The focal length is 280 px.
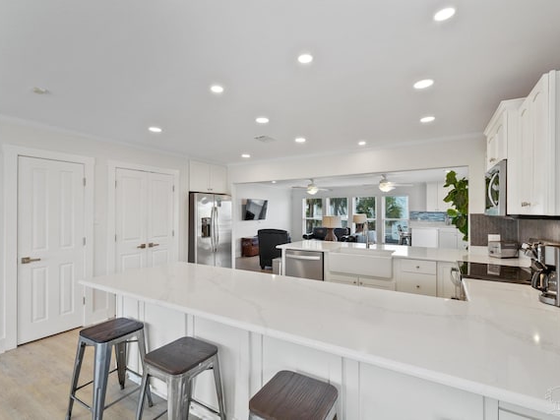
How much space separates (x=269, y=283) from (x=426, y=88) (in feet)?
6.17

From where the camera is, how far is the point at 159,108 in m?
2.55

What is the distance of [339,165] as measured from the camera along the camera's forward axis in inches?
167

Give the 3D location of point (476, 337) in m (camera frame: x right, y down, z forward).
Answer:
(0.78, 0.51, 1.08)

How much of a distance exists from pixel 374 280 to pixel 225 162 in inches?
132

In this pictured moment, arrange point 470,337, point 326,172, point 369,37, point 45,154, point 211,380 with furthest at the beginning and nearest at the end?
point 326,172 > point 45,154 > point 211,380 > point 369,37 > point 470,337

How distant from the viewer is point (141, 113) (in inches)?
105

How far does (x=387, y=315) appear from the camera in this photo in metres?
1.33

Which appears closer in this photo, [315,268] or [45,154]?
[45,154]

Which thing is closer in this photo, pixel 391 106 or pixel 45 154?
pixel 391 106

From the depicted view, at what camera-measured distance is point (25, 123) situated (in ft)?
9.54

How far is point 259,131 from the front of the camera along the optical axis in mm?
3246

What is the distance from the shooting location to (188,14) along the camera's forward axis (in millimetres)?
1335

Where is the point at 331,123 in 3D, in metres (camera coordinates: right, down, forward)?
(0.55, -0.92, 2.92)

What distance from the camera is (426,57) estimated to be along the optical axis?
1674 mm

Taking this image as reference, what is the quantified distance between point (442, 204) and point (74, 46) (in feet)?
27.2

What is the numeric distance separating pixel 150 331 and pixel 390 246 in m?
3.48

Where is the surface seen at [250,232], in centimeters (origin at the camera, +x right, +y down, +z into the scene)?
(-93, 72, 880)

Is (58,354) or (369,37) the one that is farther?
(58,354)

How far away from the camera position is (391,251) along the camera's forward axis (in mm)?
3622

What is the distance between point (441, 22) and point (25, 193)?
12.6ft

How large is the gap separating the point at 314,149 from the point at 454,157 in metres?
1.81

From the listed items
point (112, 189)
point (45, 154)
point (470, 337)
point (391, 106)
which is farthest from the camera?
point (112, 189)
